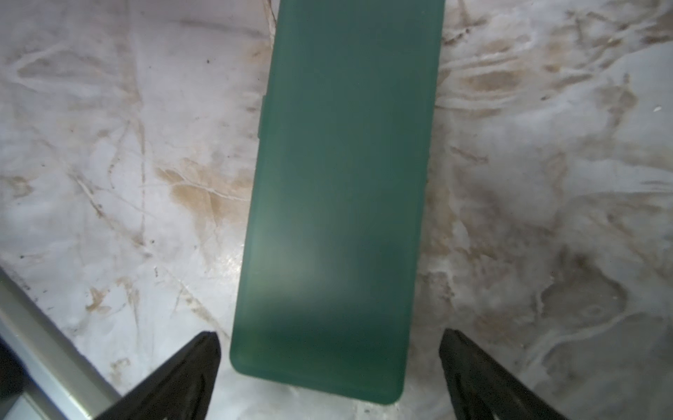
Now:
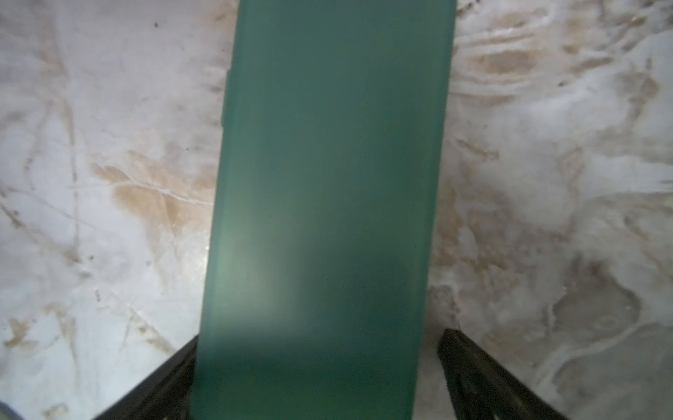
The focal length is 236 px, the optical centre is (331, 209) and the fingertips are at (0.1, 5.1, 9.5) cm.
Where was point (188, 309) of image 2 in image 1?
[225, 285]
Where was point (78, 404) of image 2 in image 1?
[137, 359]
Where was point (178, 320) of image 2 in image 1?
[217, 294]
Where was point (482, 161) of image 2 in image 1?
[473, 165]
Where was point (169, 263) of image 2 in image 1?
[211, 247]
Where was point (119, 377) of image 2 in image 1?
[169, 339]
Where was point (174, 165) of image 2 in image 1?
[218, 169]
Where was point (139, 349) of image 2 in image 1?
[186, 317]
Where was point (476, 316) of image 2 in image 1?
[469, 300]
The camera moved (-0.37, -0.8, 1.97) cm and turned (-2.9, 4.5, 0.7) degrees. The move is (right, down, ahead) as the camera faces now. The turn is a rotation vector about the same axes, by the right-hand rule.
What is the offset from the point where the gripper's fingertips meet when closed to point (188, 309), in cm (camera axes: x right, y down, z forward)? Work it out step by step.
In image 1: (225, 285)
Lens distortion: small
With the camera's turn undone = (225, 285) rotated by (2.9, -4.5, -0.7) degrees = (205, 276)
Parallax in y = 276 − 309 = -33 px
Pixels from centre = 276 − 209 = 67 px
Depth = (focal length × move down − pixels from centre × move ahead) / parallax = (236 × (-0.8) − 67 × 1.97) / (-33) = (-188.8 − 131.99) / (-33) = -320.79 / (-33) = 9.7 cm
Right of the camera ≈ -5.9 cm
Down from the camera ≈ 3.9 cm
From the fingertips = (right, down, depth) − fingertips = (-5.9, 3.9, 9.7) − (0.1, 5.1, 9.5) = (-6.0, -1.2, 0.2) cm
If I closed now, would that point be between the fingertips? no
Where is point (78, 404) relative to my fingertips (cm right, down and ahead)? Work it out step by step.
In image 1: (137, 359)
Lens distortion: small
With the camera's turn undone = (137, 359) rotated by (2.9, -4.5, -0.7) degrees = (113, 355)
Parallax in y = 355 − 404 = -49 px
Pixels from centre = 355 − 209 = 146 px
Depth = (focal length × move down − pixels from centre × move ahead) / parallax = (236 × (-0.8) − 146 × 1.97) / (-49) = (-188.8 − 287.62) / (-49) = -476.42 / (-49) = 9.7 cm
Right of the camera ≈ -10.5 cm
Down from the camera ≈ 7.5 cm
From the fingertips = (right, down, depth) − fingertips = (-10.5, 7.5, 9.7) − (0.1, 5.1, 9.5) = (-10.6, 2.4, 0.2) cm
If I closed now, would that point be between the fingertips? no
